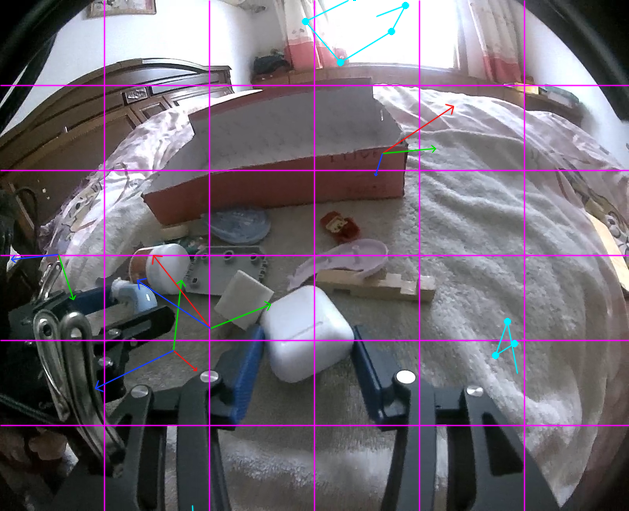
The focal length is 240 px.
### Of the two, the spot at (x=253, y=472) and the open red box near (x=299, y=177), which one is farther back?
The farther one is the open red box near (x=299, y=177).

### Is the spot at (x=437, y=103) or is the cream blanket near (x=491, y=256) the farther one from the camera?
The spot at (x=437, y=103) is further away.

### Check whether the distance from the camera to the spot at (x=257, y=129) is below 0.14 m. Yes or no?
No

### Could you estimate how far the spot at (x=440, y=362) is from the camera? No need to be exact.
I'd say 0.11 m.

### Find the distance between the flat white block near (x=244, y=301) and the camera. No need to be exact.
I'd estimate 0.14 m.

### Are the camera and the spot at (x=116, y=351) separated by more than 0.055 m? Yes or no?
Yes

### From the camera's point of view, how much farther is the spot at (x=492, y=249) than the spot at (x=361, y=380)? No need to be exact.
The spot at (x=492, y=249) sits 0.06 m further back.

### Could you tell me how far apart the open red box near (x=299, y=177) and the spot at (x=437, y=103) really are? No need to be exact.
Roughly 0.43 m in a straight line.

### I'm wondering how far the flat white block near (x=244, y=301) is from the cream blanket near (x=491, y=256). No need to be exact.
About 0.18 m.

